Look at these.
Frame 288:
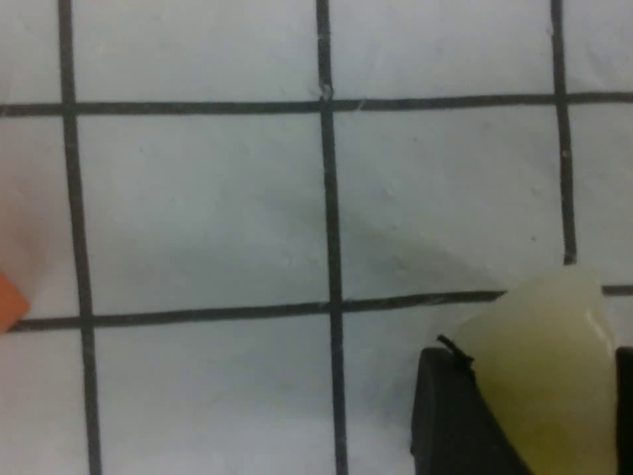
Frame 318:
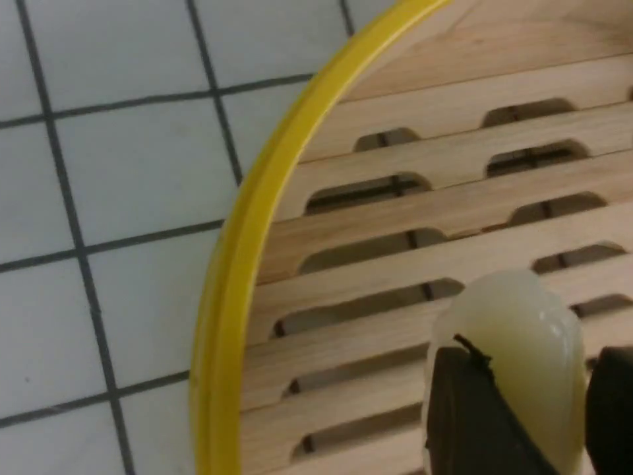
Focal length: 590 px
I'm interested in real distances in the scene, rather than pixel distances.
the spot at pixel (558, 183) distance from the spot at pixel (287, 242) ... 8.7 centimeters.
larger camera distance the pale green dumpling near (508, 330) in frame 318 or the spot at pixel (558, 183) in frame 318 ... The spot at pixel (558, 183) in frame 318.
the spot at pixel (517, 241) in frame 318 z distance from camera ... 17.8 centimeters.
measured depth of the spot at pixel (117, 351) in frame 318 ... 17.1 centimeters.
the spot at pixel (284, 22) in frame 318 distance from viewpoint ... 20.5 centimeters.
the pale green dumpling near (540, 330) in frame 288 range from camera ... 12.2 centimeters.
